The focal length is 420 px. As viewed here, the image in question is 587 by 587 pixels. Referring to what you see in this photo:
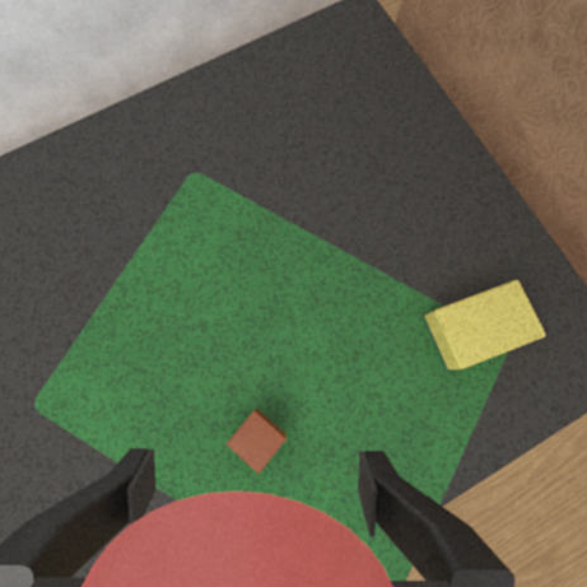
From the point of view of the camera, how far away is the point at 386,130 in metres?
0.544

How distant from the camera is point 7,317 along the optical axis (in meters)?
0.477

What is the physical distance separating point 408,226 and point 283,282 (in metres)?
0.169

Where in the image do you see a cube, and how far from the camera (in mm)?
(257, 441), 419 mm

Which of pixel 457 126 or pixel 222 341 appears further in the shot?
pixel 457 126

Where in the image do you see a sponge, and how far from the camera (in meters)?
(483,326), 0.453 meters

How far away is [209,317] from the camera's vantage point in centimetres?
48.6

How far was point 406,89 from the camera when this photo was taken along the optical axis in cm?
55.8

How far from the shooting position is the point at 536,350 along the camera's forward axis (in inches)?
19.37

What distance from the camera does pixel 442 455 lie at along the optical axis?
46.4 cm

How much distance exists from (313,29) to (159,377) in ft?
1.640

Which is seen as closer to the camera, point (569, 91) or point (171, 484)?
point (171, 484)

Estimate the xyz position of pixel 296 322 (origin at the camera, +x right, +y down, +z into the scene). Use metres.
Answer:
(0.003, 0.034, 0.488)

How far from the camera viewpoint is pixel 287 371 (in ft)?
1.563

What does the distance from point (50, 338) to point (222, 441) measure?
0.748ft

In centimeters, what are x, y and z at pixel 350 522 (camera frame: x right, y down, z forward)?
(5.9, 24.0, 44.7)

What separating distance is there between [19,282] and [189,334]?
0.210 meters

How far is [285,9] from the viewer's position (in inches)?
24.55
